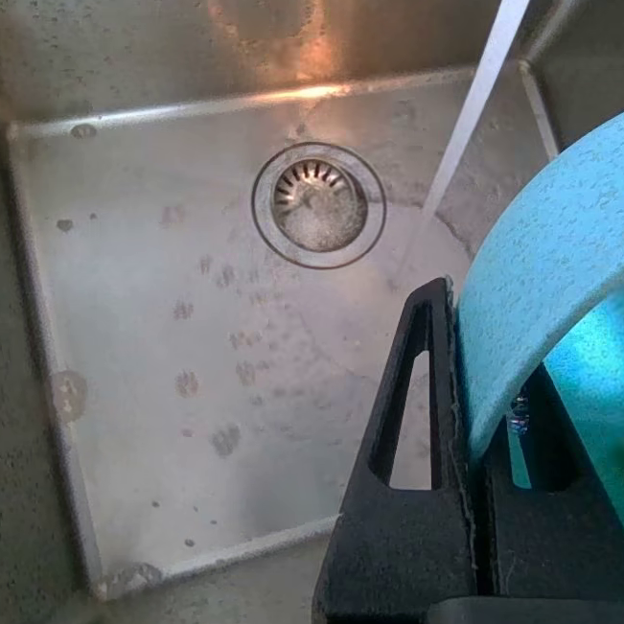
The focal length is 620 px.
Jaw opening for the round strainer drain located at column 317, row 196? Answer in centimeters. About 11.2 centimetres
